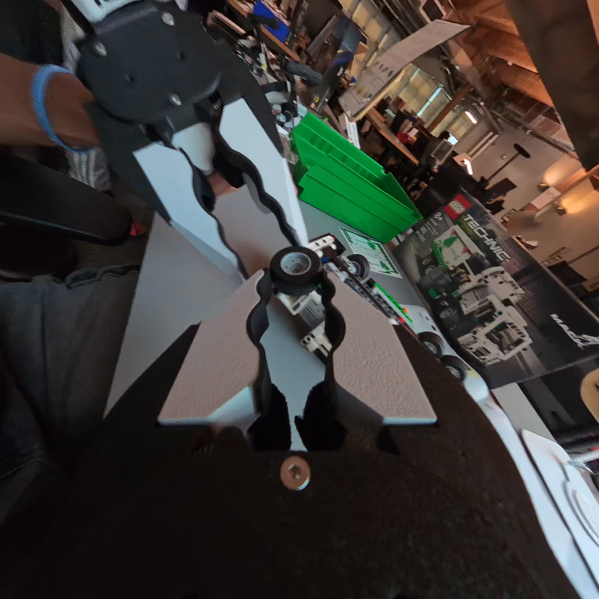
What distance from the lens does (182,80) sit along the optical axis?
0.14 metres

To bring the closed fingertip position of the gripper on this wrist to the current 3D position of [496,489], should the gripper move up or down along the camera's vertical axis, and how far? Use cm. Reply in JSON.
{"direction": "down", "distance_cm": 5.3}

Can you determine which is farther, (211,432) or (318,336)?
(318,336)

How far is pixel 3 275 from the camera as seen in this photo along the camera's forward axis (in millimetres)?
759

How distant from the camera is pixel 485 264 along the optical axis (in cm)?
46.4

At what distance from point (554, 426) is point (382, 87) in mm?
1536

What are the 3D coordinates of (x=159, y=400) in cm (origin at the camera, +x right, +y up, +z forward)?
(-3.7, -2.7, 6.8)

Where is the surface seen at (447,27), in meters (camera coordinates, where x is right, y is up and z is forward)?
(0.531, 0.976, 0.904)

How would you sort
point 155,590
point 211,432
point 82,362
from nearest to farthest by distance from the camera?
point 155,590 < point 211,432 < point 82,362

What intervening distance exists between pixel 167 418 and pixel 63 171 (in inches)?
50.33

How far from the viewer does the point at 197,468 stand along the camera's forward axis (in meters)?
0.05

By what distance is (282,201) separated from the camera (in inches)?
6.18

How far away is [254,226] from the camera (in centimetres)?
36.5

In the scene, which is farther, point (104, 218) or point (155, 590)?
point (104, 218)

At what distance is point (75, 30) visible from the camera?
19.40 inches

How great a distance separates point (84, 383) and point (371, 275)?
0.45 metres

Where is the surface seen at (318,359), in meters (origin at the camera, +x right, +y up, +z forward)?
(0.021, -0.068, 0.282)

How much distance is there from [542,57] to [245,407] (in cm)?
592.1

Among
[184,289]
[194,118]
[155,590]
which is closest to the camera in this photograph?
[155,590]

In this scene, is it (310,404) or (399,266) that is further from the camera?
(399,266)

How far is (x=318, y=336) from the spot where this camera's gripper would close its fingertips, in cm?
11.4

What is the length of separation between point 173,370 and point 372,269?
0.47 metres

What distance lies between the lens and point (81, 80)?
13.5cm

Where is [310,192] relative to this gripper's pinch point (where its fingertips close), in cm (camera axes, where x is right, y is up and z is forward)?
(2.2, 19.6, 34.3)

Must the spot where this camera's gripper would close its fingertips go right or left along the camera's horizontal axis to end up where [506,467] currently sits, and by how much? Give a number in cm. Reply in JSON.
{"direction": "right", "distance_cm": 4.5}

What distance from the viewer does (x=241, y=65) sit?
0.15m
